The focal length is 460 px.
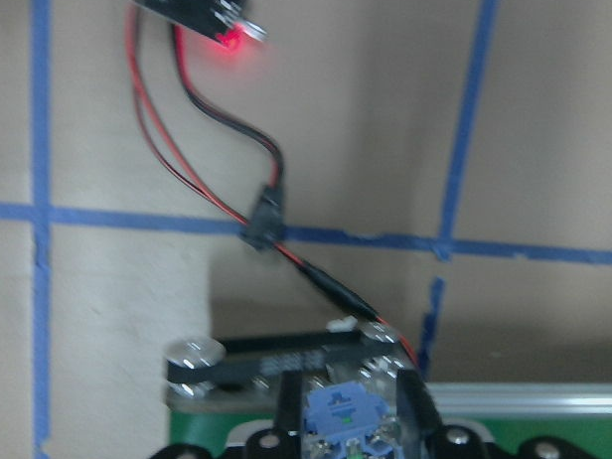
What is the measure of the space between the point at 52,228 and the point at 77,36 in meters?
0.107

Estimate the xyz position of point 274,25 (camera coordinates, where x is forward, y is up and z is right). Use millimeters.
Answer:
(253, 112, -17)

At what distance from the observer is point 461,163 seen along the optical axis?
280 mm

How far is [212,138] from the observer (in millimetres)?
263

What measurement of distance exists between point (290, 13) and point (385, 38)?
0.181ft

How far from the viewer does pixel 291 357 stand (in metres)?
0.217

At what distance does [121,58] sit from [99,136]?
4.4 centimetres

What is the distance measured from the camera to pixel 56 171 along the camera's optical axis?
26.0 cm

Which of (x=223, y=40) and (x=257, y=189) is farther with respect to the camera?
(x=257, y=189)

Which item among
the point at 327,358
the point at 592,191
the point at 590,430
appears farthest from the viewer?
the point at 592,191

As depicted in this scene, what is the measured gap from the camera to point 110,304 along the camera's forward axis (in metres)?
0.279

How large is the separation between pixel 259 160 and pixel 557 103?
0.604ft

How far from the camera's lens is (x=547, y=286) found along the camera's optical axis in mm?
304

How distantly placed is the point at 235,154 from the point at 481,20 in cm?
16.1

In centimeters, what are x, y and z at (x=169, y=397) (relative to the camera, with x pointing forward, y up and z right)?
(21.7, -7.9, -6.4)

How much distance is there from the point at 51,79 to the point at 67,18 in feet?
0.109

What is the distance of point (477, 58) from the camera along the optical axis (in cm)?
26.7

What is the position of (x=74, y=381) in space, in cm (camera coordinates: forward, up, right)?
(28.8, -9.4, -14.5)

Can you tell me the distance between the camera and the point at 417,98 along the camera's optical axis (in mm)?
269

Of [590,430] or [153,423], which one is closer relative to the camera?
[590,430]

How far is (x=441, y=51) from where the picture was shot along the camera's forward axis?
26.4cm

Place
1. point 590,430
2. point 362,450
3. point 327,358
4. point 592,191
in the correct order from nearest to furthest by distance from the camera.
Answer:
1. point 362,450
2. point 327,358
3. point 590,430
4. point 592,191

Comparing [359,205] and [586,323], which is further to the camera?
[586,323]
